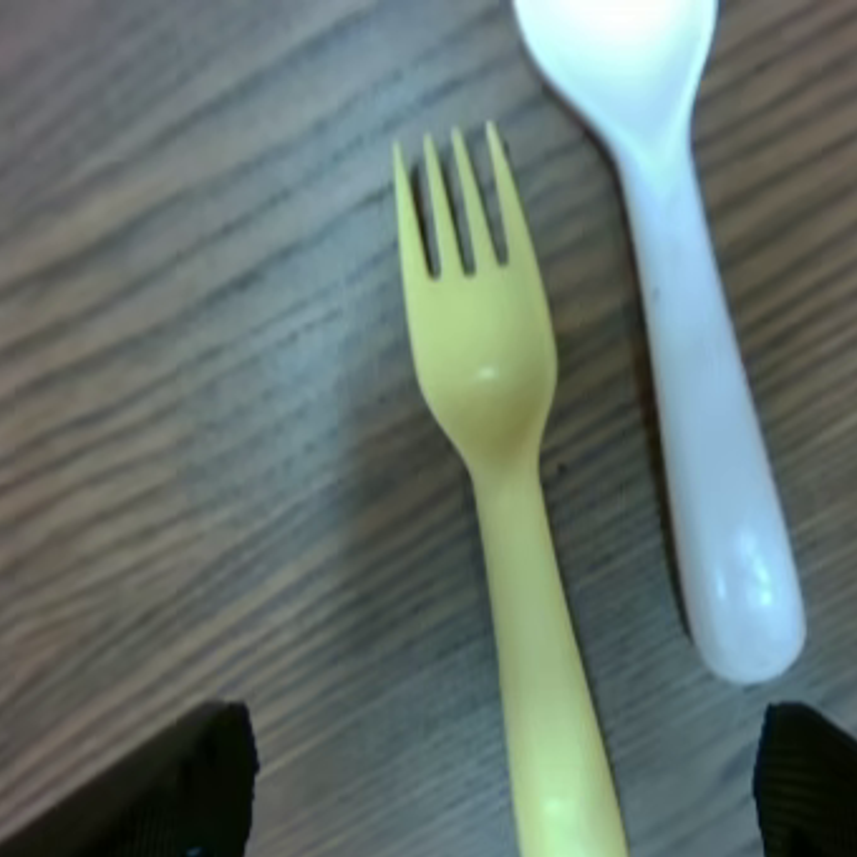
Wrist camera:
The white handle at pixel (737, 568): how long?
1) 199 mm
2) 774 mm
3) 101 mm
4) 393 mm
3

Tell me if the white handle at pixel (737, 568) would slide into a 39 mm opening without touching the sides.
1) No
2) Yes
2

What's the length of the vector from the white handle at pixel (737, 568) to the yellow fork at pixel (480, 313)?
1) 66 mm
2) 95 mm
1

